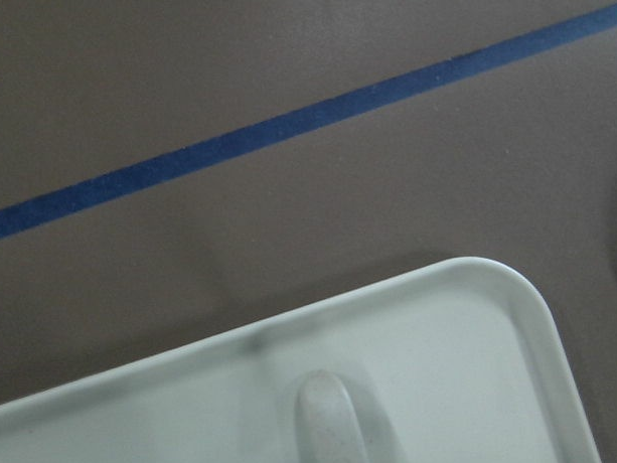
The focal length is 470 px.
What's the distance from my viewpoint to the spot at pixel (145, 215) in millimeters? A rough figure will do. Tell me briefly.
Roughly 172mm.
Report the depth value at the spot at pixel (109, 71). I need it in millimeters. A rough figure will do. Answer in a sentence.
That's 176mm.
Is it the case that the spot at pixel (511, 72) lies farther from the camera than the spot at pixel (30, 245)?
Yes
